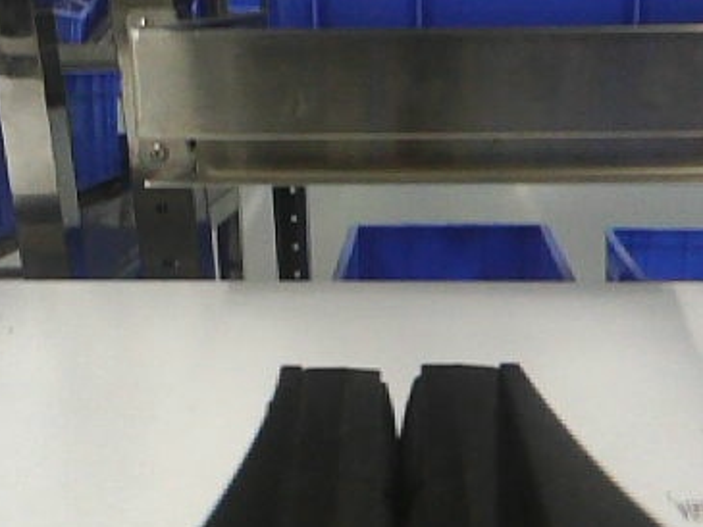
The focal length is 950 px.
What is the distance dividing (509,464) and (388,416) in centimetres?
1.6

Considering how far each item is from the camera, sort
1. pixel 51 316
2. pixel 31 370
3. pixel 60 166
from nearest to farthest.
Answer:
pixel 31 370 → pixel 51 316 → pixel 60 166

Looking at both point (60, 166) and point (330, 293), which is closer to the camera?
point (330, 293)

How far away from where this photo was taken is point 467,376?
0.381 feet

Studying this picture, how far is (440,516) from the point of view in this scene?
92 millimetres

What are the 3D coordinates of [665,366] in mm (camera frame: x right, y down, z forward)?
(175, 58, 532)

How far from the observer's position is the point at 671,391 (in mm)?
511

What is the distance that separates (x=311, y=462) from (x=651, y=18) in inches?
21.35

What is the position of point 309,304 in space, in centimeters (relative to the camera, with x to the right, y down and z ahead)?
(-2.7, 2.6, 61.1)

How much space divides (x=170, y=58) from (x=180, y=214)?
8.31 inches

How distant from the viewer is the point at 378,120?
600 millimetres

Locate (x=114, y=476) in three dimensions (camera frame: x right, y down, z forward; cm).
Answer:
(-11.1, 9.9, 46.6)

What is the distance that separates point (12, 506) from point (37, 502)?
0.035 ft

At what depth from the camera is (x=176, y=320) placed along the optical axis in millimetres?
602

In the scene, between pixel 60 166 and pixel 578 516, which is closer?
pixel 578 516

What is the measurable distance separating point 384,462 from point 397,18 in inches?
20.51

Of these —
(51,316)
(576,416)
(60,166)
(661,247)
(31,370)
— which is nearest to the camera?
(576,416)

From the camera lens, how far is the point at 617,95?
57.9 cm

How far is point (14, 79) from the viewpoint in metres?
0.71

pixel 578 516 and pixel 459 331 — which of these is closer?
pixel 578 516

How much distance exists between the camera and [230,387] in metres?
0.53

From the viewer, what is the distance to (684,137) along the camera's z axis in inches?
23.23

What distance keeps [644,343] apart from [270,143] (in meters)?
0.27
